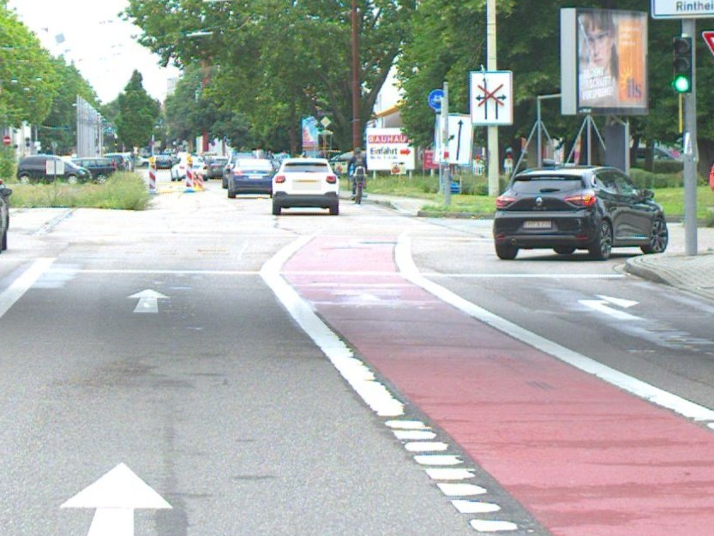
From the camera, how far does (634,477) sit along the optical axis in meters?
14.8

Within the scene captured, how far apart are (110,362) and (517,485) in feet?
28.0

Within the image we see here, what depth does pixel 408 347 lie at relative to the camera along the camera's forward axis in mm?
25080

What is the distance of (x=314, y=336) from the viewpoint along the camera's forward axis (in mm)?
26227

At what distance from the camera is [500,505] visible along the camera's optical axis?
530 inches

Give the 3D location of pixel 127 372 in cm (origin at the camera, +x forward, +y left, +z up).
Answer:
(2139, 167, -76)

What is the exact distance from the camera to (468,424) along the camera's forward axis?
1760 cm

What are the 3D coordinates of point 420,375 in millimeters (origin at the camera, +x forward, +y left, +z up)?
(21761, -465, -786)

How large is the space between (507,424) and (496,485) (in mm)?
3317

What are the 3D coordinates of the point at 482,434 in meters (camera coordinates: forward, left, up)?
(16.93, -0.72, -0.94)

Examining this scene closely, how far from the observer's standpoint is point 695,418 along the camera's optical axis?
722 inches

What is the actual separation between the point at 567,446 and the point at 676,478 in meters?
1.68

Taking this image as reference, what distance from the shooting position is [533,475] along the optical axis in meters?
14.8

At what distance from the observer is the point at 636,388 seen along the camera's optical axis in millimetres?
20819

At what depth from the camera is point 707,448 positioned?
53.4ft

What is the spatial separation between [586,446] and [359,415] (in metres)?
2.17
